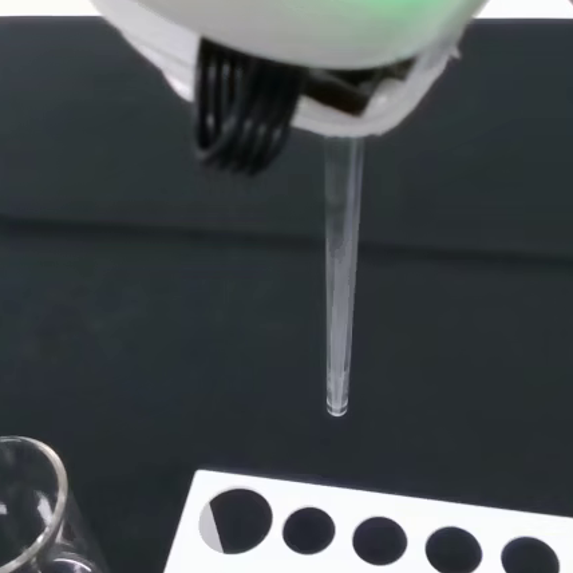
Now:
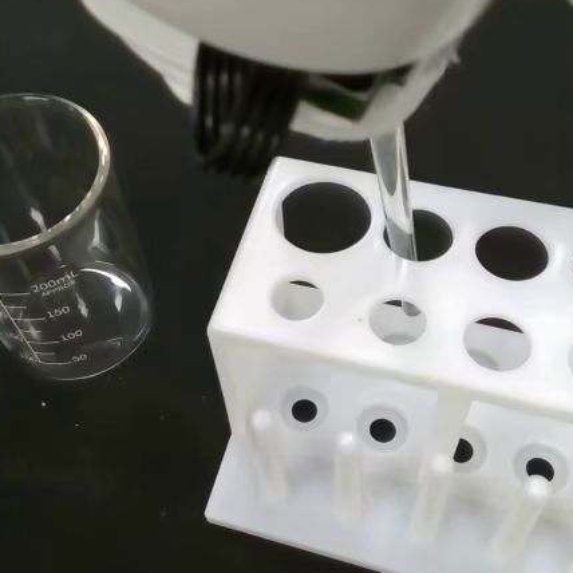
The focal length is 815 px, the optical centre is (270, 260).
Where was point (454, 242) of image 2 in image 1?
[336, 536]
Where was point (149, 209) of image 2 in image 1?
[106, 499]
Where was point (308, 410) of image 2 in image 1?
out of view
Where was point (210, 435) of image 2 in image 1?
out of view
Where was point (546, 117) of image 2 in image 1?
[427, 388]
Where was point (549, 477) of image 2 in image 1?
out of view
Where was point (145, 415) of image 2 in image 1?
out of view
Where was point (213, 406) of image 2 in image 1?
out of view
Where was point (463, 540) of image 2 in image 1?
out of view
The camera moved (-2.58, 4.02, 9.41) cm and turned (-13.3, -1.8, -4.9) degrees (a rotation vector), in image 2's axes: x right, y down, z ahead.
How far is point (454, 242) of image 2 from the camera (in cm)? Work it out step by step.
In image 1: (336, 536)
Lens distortion: small
Without the rotation = (336, 536) rotated by (13.3, 1.8, 4.9) degrees = (343, 343)
Shift in x = 343 − 454 = -111 px
Pixels from centre = 343 − 270 = 73 px
Depth = (focal length × move right − pixels from centre × move ahead) / shift = (815 × (-2.58) − 73 × 9.41) / (-111) = (-2102.7 − 686.93) / (-111) = -2789.63 / (-111) = 25.1 cm
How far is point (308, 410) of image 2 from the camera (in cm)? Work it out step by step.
In image 1: out of view, so can't triangulate
Depth ≈ 32.0 cm
